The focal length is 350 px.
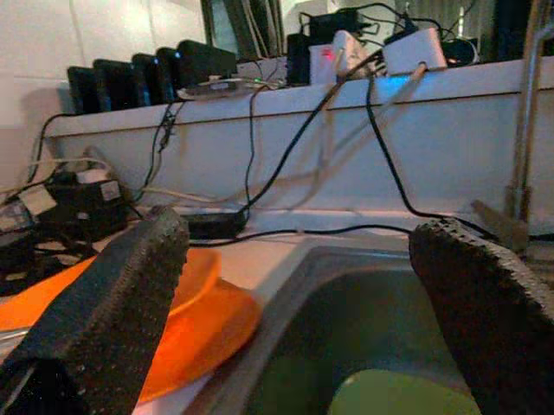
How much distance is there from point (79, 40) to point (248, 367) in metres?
0.901

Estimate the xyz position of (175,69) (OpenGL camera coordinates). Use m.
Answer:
(-0.197, 0.262, -0.673)

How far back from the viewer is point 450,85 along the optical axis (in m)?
0.431

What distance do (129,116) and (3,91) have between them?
0.289m

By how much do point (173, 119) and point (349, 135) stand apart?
29.6 cm

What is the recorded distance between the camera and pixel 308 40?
559mm

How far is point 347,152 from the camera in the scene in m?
0.516

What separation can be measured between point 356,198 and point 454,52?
237 mm

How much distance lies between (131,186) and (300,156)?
1.276ft

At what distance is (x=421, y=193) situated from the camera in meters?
0.492

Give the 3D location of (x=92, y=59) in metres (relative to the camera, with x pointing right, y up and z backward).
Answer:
(-0.470, 0.369, -0.879)

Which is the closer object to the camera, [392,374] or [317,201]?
[392,374]

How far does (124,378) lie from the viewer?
64mm

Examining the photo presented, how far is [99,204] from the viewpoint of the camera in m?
0.658

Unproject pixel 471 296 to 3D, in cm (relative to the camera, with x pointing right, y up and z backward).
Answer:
(4.3, -2.0, -7.5)

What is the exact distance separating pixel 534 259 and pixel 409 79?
268 millimetres

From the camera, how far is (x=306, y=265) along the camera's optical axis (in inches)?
18.58

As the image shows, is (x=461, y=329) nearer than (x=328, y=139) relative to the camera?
Yes

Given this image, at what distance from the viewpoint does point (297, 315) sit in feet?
1.251

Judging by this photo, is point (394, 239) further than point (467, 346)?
Yes

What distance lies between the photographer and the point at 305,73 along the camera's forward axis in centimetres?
57.3

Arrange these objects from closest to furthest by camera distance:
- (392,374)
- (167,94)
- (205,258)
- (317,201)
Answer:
(205,258)
(392,374)
(317,201)
(167,94)

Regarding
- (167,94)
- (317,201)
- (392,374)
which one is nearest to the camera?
(392,374)
